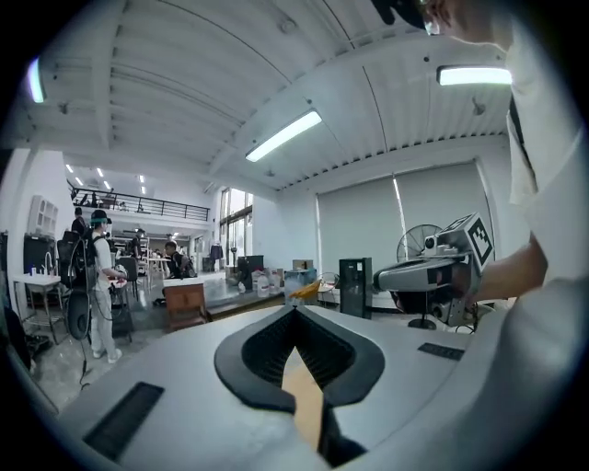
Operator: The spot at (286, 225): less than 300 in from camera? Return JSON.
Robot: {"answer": true}
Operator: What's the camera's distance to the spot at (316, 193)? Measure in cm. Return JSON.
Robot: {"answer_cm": 329.1}
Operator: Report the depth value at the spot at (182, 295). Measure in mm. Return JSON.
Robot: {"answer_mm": 1648}
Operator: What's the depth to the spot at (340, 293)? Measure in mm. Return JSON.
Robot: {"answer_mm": 1911}
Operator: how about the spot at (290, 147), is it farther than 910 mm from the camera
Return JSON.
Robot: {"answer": true}
